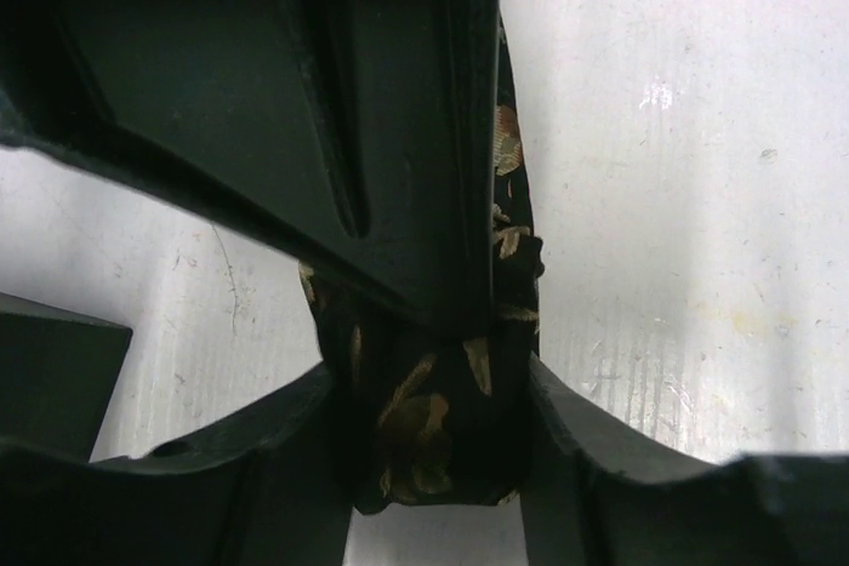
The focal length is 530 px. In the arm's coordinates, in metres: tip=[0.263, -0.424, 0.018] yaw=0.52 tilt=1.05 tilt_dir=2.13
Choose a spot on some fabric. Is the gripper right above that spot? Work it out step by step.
Fabric: pixel (439, 415)
Going straight down, the gripper lands at: (438, 354)
Offset right in the image ≈ 0.005 m
Offset up in the image ≈ -0.014 m
Image right, in the arm's axes = (cos(yaw), sin(yaw)) = (cos(0.52), sin(0.52)) = (0.868, 0.497)
Image up, in the arm's axes = (-sin(yaw), cos(yaw)) = (-0.497, 0.868)
Move = offset right × image right + offset up × image up = 0.005 × (0.868, 0.497) + (-0.014) × (-0.497, 0.868) = (0.011, -0.010) m
Goal = tip + move = (0.263, -0.424) + (0.011, -0.010) = (0.274, -0.434) m
Length of the move = √(0.011² + (-0.010)²) = 0.015 m
Lined up (within 0.02 m)? 0.015 < 0.02, so yes
